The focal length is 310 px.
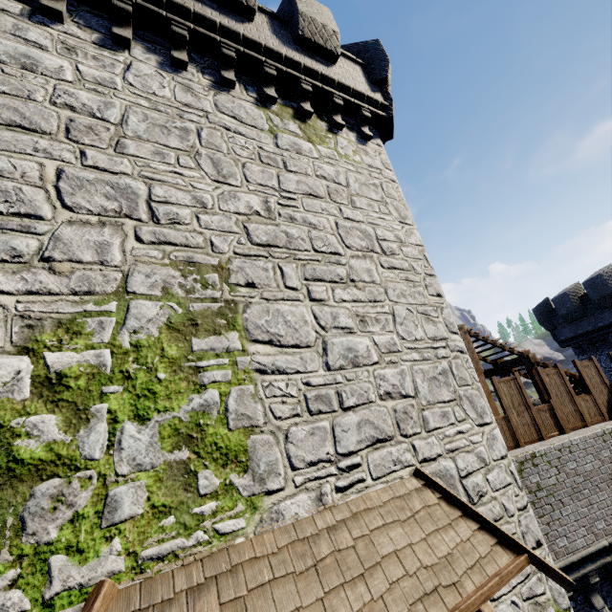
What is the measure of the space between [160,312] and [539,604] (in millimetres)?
7478

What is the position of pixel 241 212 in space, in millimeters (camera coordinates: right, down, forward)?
(-1143, -1651, 5418)

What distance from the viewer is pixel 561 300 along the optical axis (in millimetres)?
20047

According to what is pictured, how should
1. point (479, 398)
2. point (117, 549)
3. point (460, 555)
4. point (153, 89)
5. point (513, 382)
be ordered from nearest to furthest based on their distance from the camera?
point (117, 549), point (460, 555), point (153, 89), point (479, 398), point (513, 382)

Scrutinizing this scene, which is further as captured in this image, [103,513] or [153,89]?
[153,89]

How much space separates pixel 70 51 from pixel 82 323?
16.1 feet

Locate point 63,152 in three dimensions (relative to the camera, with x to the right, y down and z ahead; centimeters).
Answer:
(-342, -216, 431)

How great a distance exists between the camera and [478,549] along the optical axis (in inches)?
162

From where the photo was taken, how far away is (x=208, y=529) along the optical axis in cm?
331

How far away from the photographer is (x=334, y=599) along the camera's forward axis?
3.21 metres

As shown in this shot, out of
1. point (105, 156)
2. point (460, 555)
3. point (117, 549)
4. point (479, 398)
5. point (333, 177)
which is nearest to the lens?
point (117, 549)

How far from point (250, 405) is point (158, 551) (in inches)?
66.1

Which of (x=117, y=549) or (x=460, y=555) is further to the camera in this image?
(x=460, y=555)

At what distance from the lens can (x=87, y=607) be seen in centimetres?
261

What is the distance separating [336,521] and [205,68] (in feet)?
28.7

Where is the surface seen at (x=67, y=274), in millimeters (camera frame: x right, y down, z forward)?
(-2877, -375, 3689)

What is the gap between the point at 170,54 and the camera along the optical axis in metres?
6.12

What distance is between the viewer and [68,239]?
12.7ft

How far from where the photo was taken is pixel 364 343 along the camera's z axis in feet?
18.1

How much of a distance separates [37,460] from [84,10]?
7.60 meters

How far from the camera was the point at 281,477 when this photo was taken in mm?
3887

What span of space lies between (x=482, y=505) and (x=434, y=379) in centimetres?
218

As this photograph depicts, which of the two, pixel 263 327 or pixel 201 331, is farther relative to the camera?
pixel 263 327
